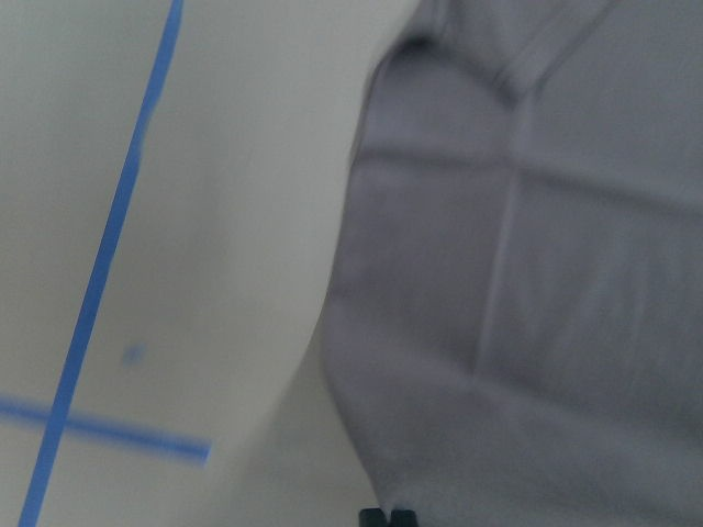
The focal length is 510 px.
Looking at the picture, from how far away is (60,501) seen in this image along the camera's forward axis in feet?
0.954

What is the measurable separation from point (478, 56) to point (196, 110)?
17.9 centimetres

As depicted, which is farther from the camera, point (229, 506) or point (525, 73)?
point (525, 73)

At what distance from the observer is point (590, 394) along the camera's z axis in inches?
11.96

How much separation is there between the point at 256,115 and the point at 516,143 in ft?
0.532

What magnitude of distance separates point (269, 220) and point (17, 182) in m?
0.148

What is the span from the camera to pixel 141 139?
30.8cm

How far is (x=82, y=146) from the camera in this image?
302 mm

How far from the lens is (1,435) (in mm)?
288

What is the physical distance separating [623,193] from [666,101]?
0.067m

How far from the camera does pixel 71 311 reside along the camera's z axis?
296mm

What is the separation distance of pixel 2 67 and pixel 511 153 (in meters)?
0.310

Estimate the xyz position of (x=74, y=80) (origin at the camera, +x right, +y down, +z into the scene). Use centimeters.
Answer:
(-16.5, -11.1, 30.3)

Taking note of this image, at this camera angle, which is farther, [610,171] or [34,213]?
[610,171]

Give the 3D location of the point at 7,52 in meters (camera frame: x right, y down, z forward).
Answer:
(-0.204, -0.127, 0.300)

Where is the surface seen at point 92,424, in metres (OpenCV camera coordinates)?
(-0.150, 0.091, 0.294)

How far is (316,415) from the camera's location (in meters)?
0.304

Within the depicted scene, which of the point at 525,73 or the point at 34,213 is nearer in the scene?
the point at 34,213

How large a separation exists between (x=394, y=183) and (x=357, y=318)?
3.43 inches

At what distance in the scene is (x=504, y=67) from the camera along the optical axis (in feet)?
1.059

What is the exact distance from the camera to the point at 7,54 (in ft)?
0.984
